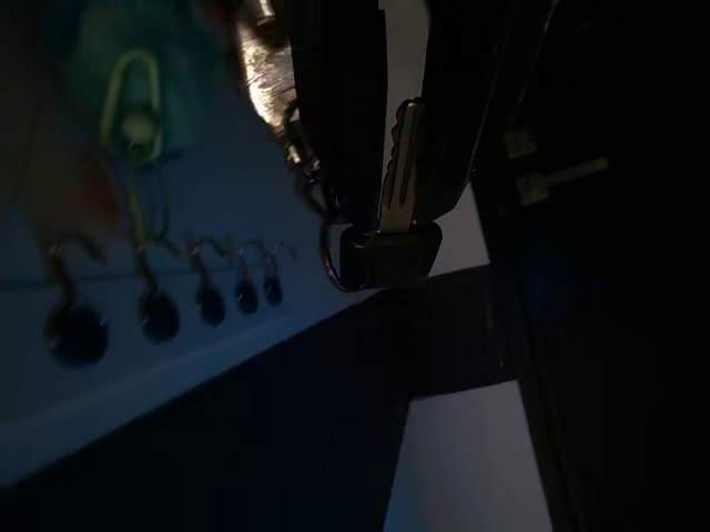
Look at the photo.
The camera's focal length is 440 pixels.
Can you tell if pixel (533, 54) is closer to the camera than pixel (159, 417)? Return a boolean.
true

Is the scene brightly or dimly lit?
Dimly lit, with deep shadows

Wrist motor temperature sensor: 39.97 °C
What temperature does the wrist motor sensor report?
39.97 °C

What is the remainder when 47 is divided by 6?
The remainder is 5.

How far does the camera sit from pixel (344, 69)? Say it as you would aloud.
seven centimetres

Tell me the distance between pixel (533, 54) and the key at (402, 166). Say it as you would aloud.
three centimetres

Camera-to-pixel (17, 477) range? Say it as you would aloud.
eight centimetres

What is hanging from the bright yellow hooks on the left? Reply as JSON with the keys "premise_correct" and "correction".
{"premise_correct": false, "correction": "The hooks on the left are dark, not bright yellow."}

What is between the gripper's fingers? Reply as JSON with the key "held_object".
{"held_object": "key with a black head"}

